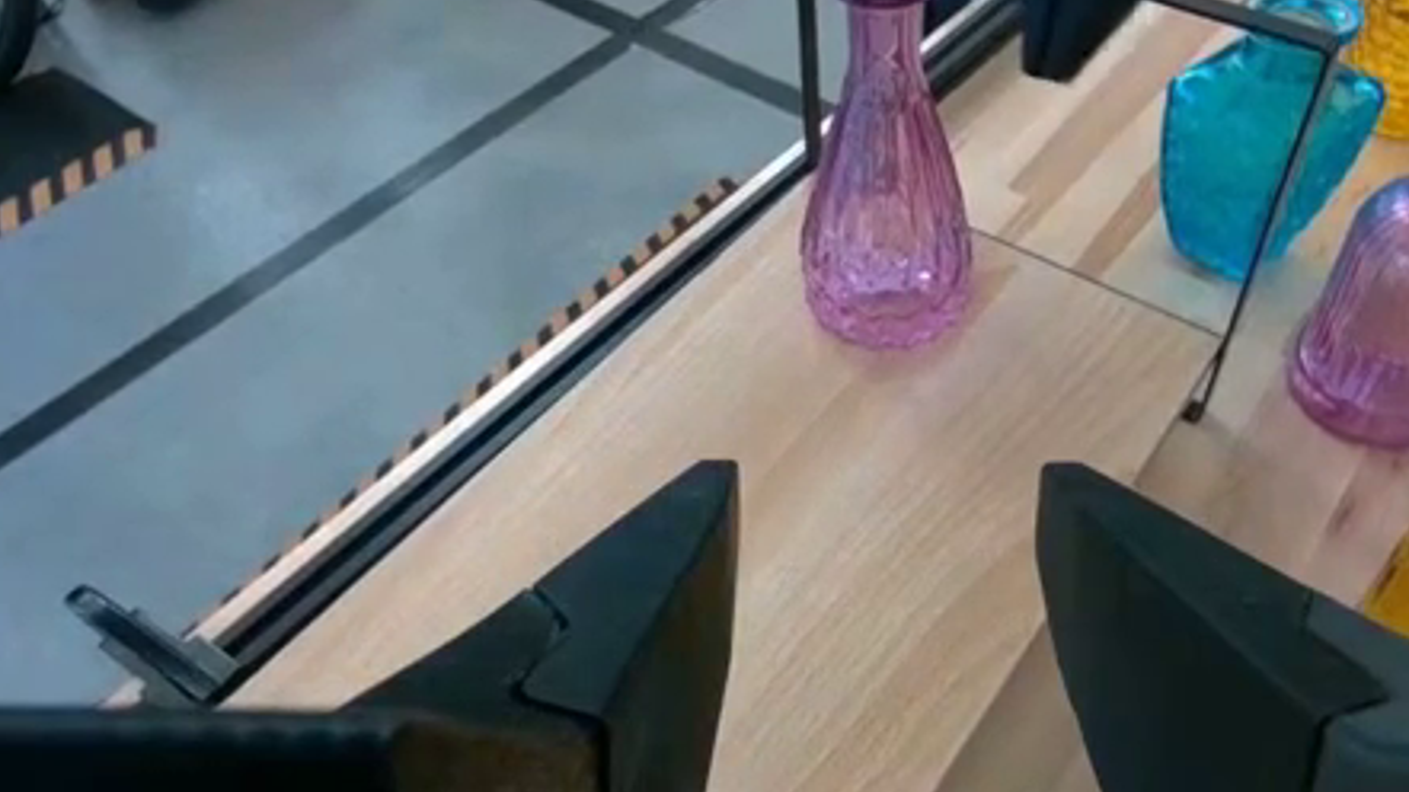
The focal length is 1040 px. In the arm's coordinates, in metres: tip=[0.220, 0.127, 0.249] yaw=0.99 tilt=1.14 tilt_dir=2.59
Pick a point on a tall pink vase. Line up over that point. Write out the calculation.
Tall pink vase: pixel (880, 177)
Spot straight below the gripper: below the picture
Offset right in the picture ≈ 0.006 m
Offset up in the picture ≈ 0.259 m
Picture right, in the arm's axes = (cos(yaw), sin(yaw)) = (cos(0.99), sin(0.99)) = (0.549, 0.836)
Picture up, in the arm's axes = (-sin(yaw), cos(yaw)) = (-0.836, 0.549)
Move = offset right * picture right + offset up * picture up = 0.006 * (0.549, 0.836) + 0.259 * (-0.836, 0.549) = (-0.213, 0.147) m
Goal = tip + move = (0.220, 0.127) + (-0.213, 0.147) = (0.007, 0.274) m
Length of the move = sqrt((-0.213)^2 + 0.147^2) = 0.259 m
Lined up to begin with (within 0.02 m)? 0.259 >= 0.02, so no
